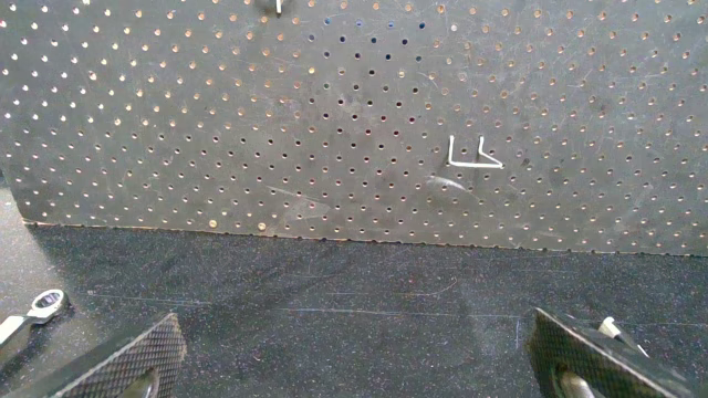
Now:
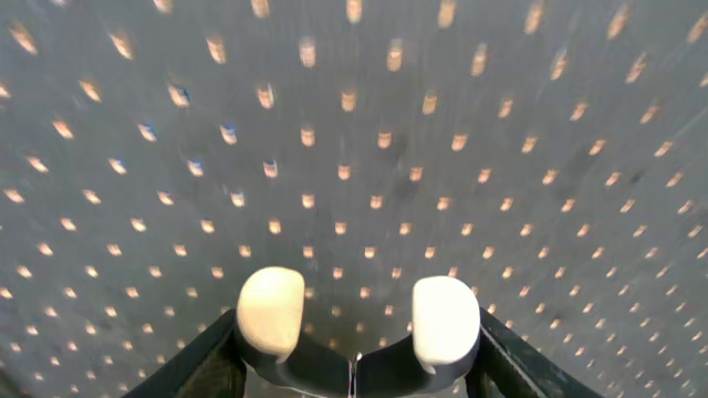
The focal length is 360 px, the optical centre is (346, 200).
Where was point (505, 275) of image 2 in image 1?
[570, 71]
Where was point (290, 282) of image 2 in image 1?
moved
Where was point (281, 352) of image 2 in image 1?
moved
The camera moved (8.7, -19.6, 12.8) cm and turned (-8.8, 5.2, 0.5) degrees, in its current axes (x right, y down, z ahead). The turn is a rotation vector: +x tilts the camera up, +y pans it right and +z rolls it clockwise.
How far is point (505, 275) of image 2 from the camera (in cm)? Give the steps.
Match in image 1: (570, 71)
Lens distortion: small
With the camera's turn undone = (570, 71) rotated by (8.8, -5.2, -0.5) degrees = (539, 11)
Disparity in y = 11 - 275 = -264 px
Pixels from centre = 11 - 200 = -189 px
Depth = (focal length * move down - pixels from centre * move ahead) / disparity = (360 * (-19.6) - (-189) * 12.8) / (-264) = (-7056 - (-2419.2)) / (-264) = -4636.8 / (-264) = 17.6 cm
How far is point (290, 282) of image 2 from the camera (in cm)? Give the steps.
Match in image 1: it moved, so can't triangulate
Depth: about 8.2 cm
